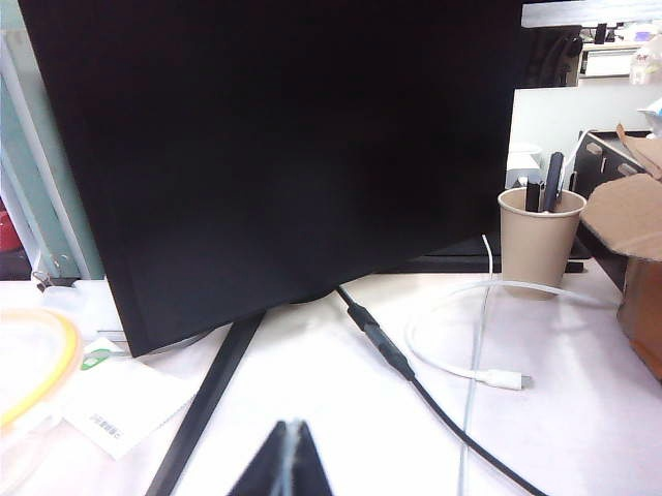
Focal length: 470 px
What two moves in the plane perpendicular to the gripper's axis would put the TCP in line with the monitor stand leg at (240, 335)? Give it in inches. Move the gripper 3.2 inches to the left and 7.4 inches down.
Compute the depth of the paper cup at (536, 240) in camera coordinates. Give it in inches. Somewhere near 16.6 inches.
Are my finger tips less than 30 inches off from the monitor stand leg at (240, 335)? yep
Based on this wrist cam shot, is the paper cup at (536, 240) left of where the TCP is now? nope
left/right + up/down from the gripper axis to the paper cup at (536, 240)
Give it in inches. To line the gripper up with the paper cup at (536, 240) in its own frame, it should move 7.2 inches to the right and 4.7 inches down.
